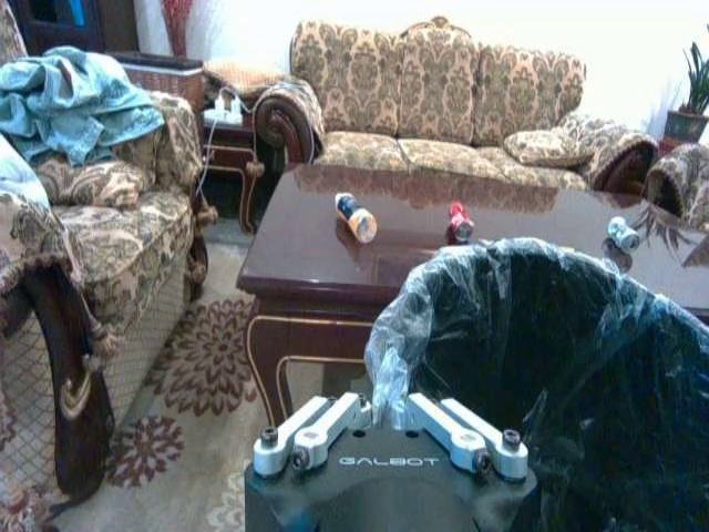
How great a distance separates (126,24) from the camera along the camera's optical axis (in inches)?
95.37

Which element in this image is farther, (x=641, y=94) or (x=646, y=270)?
(x=641, y=94)

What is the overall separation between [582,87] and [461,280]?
285.3 cm

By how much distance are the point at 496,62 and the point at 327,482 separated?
273.7 cm

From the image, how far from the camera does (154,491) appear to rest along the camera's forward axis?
1.02m

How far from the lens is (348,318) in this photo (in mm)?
943

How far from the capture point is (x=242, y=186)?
2.19m

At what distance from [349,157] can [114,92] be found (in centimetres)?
107.8

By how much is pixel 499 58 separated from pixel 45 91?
2429mm

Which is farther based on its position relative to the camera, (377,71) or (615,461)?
(377,71)

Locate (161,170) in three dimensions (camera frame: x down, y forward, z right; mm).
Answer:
(-284, 1384, -766)

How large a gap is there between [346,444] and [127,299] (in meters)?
1.08

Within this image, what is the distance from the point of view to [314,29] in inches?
92.09

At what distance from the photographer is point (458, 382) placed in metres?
0.25

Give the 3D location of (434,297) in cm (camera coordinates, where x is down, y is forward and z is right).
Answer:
(1.4, 22.4, 4.7)

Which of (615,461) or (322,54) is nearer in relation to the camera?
(615,461)

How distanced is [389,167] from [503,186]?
24.75 inches

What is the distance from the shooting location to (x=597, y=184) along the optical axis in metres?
2.06

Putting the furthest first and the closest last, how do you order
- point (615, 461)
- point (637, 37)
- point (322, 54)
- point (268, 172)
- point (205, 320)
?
point (637, 37) → point (322, 54) → point (268, 172) → point (205, 320) → point (615, 461)

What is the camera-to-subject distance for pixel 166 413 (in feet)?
3.98

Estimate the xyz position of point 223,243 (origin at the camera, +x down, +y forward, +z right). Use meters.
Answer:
(-0.110, 2.114, -0.801)

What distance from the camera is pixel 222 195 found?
7.295ft

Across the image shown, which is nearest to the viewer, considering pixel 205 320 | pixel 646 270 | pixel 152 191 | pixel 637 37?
pixel 646 270
